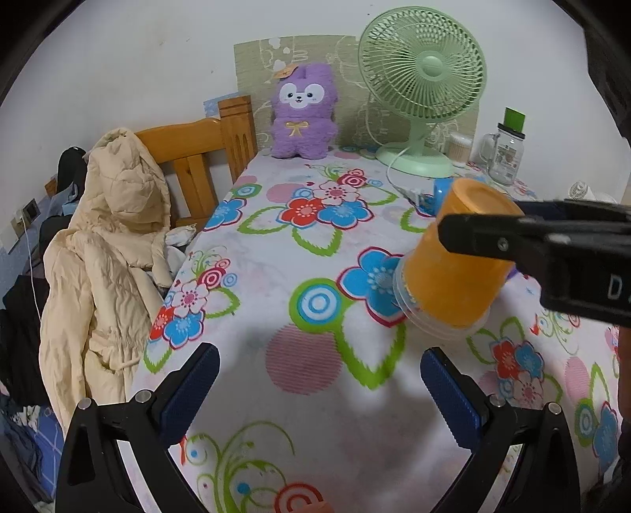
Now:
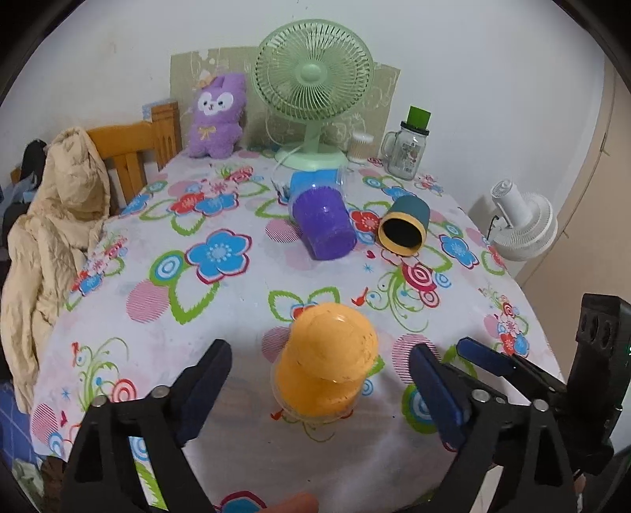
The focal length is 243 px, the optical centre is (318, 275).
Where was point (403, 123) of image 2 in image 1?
[501, 125]
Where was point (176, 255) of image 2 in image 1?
[324, 284]
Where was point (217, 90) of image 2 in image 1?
[302, 81]
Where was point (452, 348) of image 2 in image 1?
[593, 365]
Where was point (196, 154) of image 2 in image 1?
[284, 154]
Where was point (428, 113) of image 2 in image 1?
[523, 116]
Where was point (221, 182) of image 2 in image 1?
[335, 186]
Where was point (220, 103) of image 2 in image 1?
[309, 95]
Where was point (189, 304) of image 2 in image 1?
[373, 358]
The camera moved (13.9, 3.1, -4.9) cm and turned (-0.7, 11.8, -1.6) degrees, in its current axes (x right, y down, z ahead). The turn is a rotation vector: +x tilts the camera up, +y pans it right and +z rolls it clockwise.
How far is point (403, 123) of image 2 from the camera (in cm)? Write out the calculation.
Match in image 1: (501, 125)
Lens distortion: too large to triangulate
Depth by eye ≈ 46.7 cm
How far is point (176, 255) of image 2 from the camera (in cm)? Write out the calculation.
Match in image 1: (324, 284)
Lens distortion: too large to triangulate
Depth by eye ≈ 27.0 cm
